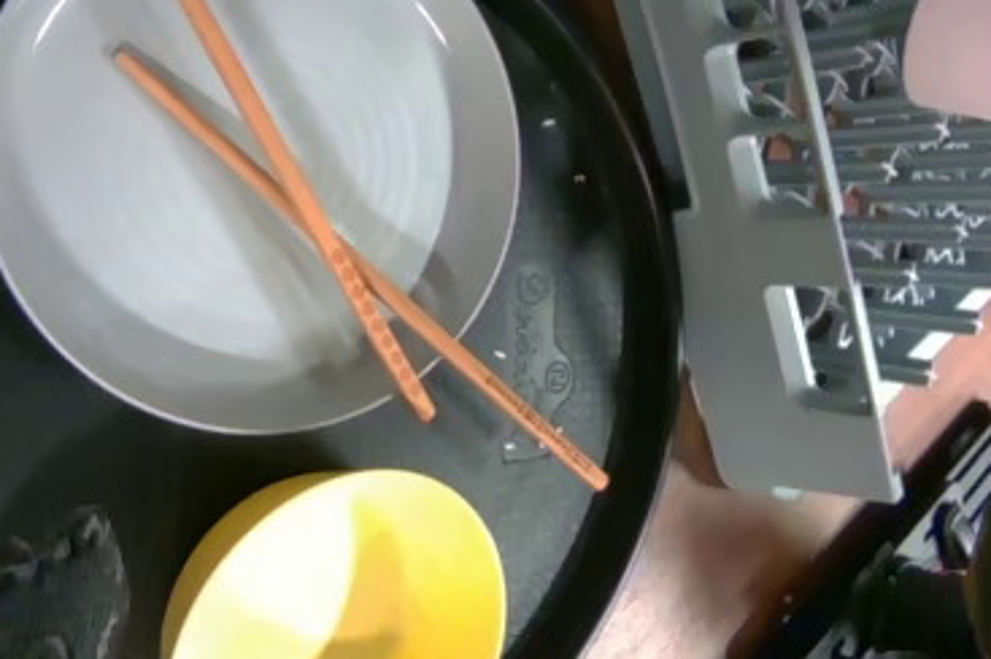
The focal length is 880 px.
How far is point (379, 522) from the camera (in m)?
0.33
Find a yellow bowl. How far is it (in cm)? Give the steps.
Location: (330, 630)
Edge pixels: (171, 598), (503, 598)
Span in the image = 503 - 171 = 332 px
True span ≈ 11.5 cm
Depth = focal length × true span / span in the image = 880 × 11.5 / 332 = 30.5 cm
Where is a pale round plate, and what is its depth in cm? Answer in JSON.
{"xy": [176, 290], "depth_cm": 28.9}
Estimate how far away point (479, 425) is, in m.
0.37
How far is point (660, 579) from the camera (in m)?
0.44
